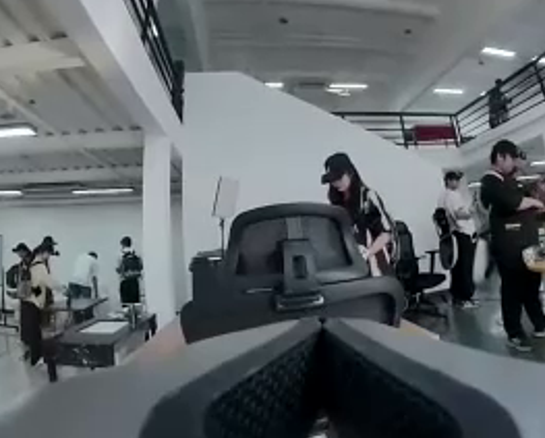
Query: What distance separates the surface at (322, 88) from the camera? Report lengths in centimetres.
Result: 865.2 centimetres
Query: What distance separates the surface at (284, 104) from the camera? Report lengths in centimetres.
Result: 410.5 centimetres
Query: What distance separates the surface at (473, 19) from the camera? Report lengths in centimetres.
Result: 473.0 centimetres
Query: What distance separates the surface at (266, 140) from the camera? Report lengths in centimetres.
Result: 404.5 centimetres
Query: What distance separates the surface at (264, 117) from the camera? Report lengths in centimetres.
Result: 407.5 centimetres
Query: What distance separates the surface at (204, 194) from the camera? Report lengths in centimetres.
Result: 395.1 centimetres
